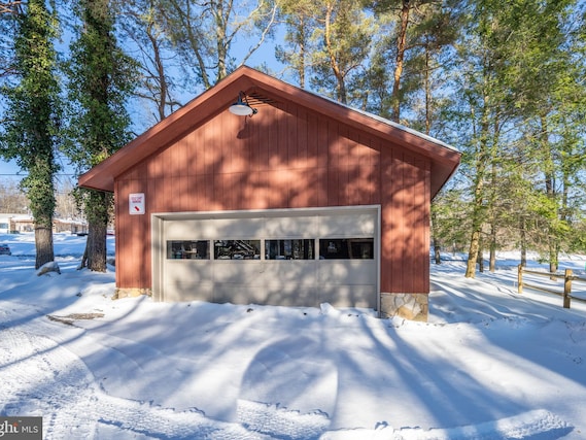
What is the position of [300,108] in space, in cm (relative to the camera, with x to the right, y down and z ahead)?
(16, -235, 594)

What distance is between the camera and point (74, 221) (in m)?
60.3

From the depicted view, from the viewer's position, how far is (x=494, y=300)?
7018 mm

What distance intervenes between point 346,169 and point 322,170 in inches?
19.1

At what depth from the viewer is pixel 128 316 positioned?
5.80 meters

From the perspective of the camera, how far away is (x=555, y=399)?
2737mm

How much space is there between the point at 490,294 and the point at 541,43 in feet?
30.3

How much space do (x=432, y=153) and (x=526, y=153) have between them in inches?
311

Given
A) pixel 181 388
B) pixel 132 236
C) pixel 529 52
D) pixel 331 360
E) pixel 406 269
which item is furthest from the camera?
pixel 529 52

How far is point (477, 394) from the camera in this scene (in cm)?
290

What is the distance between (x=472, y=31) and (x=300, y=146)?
33.0 ft

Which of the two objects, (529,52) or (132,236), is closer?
(132,236)

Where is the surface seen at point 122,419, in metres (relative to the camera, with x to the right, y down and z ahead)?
(-1.54, 1.81, 2.59)

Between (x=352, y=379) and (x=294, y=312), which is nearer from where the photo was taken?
(x=352, y=379)

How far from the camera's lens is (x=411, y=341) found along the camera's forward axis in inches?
172

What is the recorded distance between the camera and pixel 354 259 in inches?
229

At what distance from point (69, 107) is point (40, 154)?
2.33 m

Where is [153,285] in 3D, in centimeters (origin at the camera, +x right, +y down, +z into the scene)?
(-323, 154, 665)

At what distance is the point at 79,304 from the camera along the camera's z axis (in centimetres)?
658

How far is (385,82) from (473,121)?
16.9ft

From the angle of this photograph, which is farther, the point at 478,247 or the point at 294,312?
the point at 478,247

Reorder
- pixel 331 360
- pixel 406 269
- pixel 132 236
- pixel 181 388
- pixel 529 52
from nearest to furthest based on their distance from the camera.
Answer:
pixel 181 388 < pixel 331 360 < pixel 406 269 < pixel 132 236 < pixel 529 52

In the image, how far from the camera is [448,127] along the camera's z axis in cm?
1161
